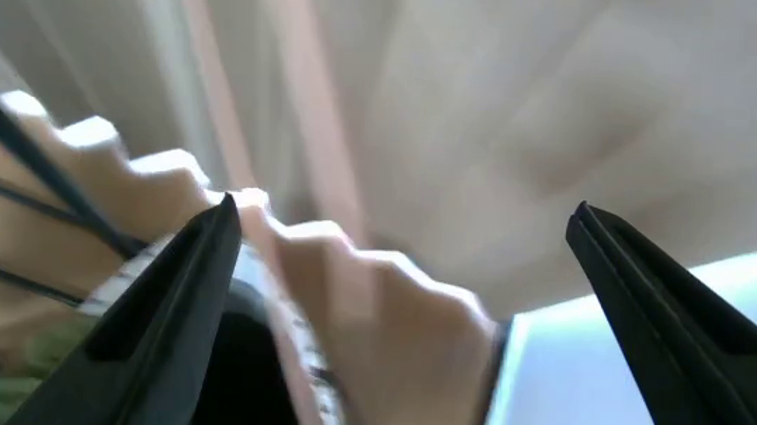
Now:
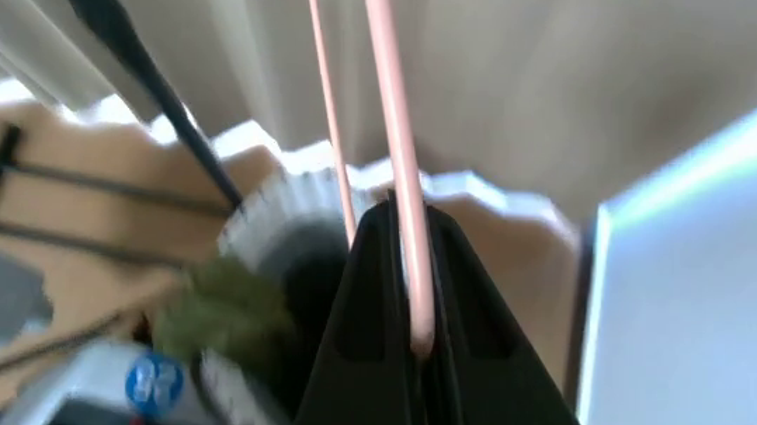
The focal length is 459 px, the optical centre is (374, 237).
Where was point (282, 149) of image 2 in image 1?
[212, 187]
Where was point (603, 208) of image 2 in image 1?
[520, 317]
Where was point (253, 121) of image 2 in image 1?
[181, 149]
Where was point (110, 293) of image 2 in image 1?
out of view
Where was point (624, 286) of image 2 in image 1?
[529, 401]
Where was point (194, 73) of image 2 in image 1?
[119, 91]
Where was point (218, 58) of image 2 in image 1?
[148, 83]
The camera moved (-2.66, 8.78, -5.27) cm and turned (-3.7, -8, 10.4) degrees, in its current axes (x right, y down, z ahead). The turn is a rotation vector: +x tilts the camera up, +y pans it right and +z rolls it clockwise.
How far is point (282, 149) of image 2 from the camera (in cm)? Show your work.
Match in image 1: (212, 187)
Lens distortion: small
Corrected for the turn = (212, 187) rotated by (3.7, 8, -10.4) degrees = (271, 183)
Shift in y = 183 − 149 = 34 px
Pixels from centre = 183 − 237 = -54 px
Depth = (focal length × move down − pixels from centre × move ahead) / shift = (459 × 8.78 − (-54) × (-5.27)) / 34 = (4030.02 − 284.58) / 34 = 3745.44 / 34 = 110.2 cm
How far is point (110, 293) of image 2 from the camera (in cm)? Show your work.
Match in image 1: out of view, so can't triangulate
Depth ≈ 101.9 cm
